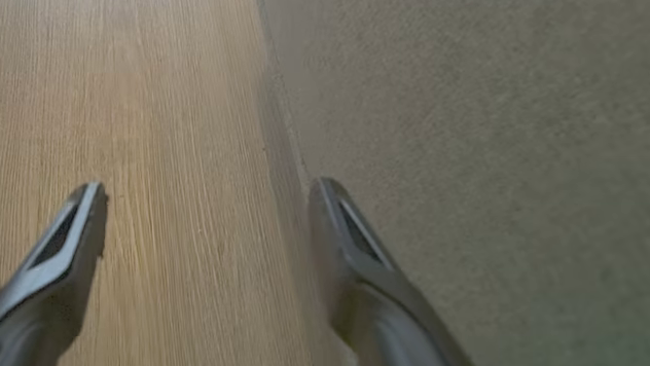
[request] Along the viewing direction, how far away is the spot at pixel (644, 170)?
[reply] 12.1 cm or so.
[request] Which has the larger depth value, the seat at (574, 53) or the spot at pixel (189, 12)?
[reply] That would be the spot at pixel (189, 12).
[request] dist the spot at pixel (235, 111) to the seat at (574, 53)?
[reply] It's about 35.1 cm.
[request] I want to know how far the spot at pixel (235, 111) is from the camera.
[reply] Maybe 45.3 cm.
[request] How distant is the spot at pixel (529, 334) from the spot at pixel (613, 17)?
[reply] Roughly 8.1 cm in a straight line.
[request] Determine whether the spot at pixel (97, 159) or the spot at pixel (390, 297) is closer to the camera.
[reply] the spot at pixel (390, 297)
